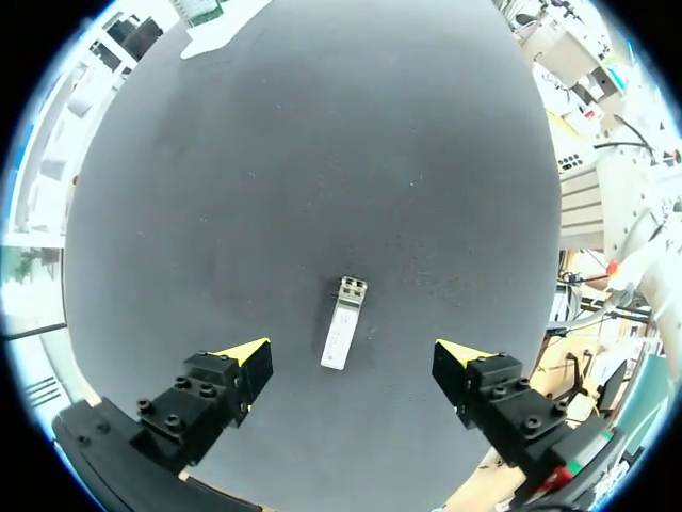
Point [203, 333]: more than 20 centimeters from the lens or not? no
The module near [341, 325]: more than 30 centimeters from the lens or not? no
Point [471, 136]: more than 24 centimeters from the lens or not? no
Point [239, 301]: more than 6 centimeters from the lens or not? yes
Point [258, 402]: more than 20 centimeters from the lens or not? no
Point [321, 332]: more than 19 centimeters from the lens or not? no
